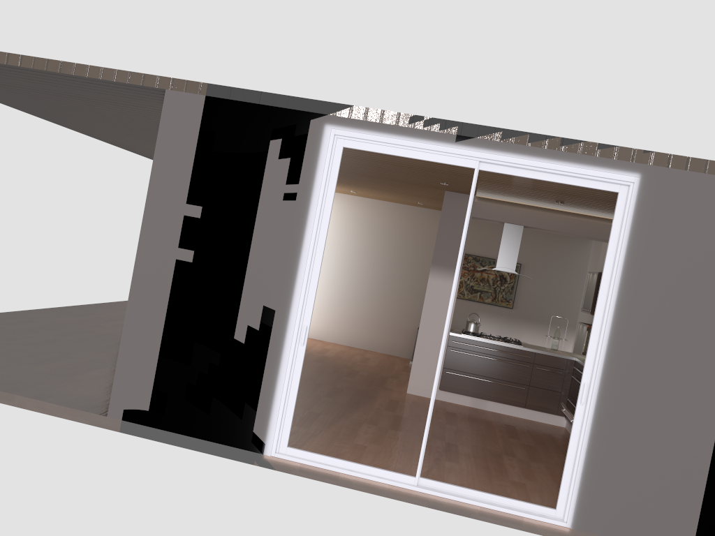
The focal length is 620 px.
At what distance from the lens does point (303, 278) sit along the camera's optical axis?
4813 mm

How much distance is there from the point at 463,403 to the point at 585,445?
356 centimetres

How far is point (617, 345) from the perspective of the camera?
4.48m

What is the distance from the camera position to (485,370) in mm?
7914

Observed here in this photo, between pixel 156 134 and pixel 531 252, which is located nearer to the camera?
pixel 156 134

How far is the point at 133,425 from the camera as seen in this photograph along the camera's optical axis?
501 centimetres

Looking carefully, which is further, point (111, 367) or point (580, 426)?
point (111, 367)

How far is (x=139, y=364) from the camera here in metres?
5.01

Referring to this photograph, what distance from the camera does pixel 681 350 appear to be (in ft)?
14.5

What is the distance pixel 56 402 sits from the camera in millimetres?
5173

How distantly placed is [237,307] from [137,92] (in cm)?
210

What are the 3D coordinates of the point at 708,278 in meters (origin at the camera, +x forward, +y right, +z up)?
(4.39, 2.49, -0.08)

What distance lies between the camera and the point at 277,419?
485cm

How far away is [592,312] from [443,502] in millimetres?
4772

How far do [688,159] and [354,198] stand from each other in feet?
23.8

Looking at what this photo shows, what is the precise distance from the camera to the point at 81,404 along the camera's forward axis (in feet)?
17.2

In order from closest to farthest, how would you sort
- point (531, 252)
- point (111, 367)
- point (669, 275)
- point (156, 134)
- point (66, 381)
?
point (669, 275) < point (66, 381) < point (111, 367) < point (156, 134) < point (531, 252)

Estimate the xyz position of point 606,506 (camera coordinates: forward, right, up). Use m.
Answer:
(4.48, 1.80, -1.73)

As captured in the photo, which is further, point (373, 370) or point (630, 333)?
point (373, 370)

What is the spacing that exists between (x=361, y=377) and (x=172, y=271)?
13.9 feet

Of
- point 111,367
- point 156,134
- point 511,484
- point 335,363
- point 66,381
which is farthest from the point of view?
point 335,363

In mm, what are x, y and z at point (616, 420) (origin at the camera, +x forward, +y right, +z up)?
(4474, 1869, -1102)

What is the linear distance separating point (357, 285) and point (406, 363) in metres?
1.72
